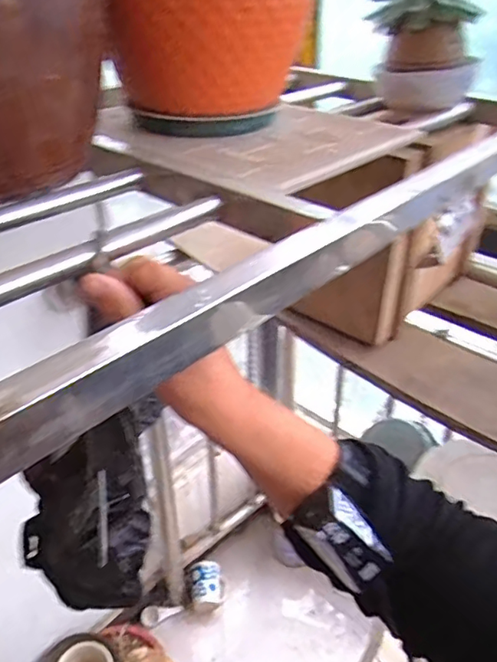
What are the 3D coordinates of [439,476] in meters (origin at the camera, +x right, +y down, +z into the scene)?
(0.310, 0.235, 0.896)

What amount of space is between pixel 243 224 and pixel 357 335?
38.2cm

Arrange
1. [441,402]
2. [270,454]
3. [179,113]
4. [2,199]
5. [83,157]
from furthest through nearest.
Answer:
[441,402] > [179,113] > [83,157] > [2,199] > [270,454]

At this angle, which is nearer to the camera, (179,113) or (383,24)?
(179,113)

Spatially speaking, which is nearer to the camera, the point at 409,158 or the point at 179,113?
the point at 179,113

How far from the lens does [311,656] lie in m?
1.37

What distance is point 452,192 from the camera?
482 mm

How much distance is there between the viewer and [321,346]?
78.2 centimetres

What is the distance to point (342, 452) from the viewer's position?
385 millimetres

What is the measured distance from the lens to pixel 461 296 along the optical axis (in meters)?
0.91

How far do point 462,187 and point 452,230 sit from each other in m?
0.04

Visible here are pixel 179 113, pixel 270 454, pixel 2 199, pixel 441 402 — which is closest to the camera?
pixel 270 454

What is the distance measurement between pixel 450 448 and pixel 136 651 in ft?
2.72

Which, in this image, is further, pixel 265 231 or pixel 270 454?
pixel 265 231

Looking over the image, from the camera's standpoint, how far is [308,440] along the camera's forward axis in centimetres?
37.2

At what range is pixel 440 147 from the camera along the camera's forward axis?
65.6 cm

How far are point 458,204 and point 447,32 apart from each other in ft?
0.80

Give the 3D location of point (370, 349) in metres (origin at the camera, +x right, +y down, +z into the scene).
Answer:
(0.168, 0.025, 0.755)

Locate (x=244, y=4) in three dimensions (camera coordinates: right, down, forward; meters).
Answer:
(-0.004, -0.275, 0.443)

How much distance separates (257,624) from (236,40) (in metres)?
1.45

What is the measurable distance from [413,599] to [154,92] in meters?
0.47

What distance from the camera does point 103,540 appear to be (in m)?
0.33

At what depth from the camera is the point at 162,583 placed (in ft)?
4.70
